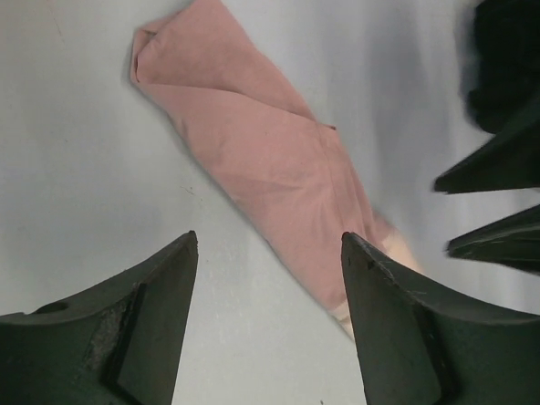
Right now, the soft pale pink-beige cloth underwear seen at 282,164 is 0.109 m from the gripper tips.
